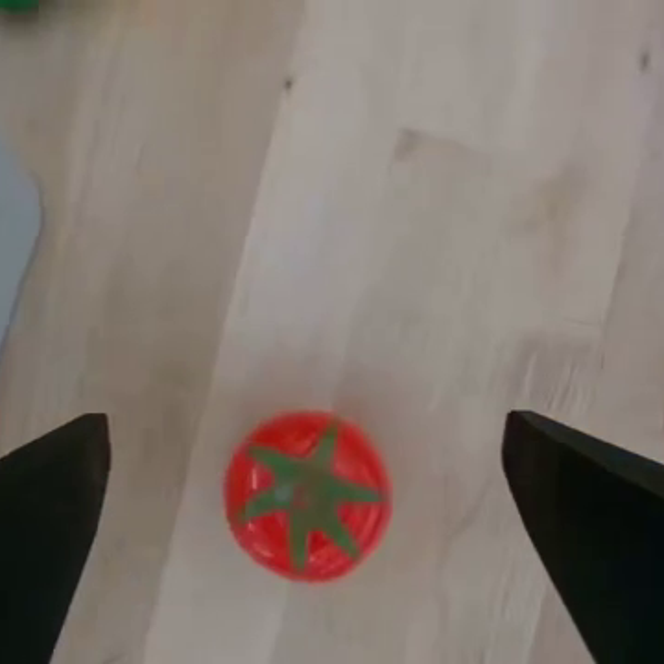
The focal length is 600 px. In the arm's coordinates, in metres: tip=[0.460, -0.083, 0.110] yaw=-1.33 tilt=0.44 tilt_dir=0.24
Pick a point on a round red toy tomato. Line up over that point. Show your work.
Round red toy tomato: at (305, 478)
Spot straight below the gripper: (282, 416)
Offset right in the picture: about 0.006 m
Offset up in the picture: about -0.018 m
Picture right, in the arm's axes = (cos(yaw), sin(yaw)) = (cos(-1.33), sin(-1.33)) = (0.238, -0.971)
Picture up, in the arm's axes = (-sin(yaw), cos(yaw)) = (0.971, 0.238)
Move = offset right * picture right + offset up * picture up = 0.006 * (0.238, -0.971) + (-0.018) * (0.971, 0.238) = (-0.016, -0.010) m
New position = tip + move = (0.460, -0.083) + (-0.016, -0.010) = (0.444, -0.093) m
Length of the move = sqrt((-0.016)^2 + (-0.010)^2) = 0.019 m
Lined up before moving (within 0.02 m)? 0.019 < 0.02, so yes
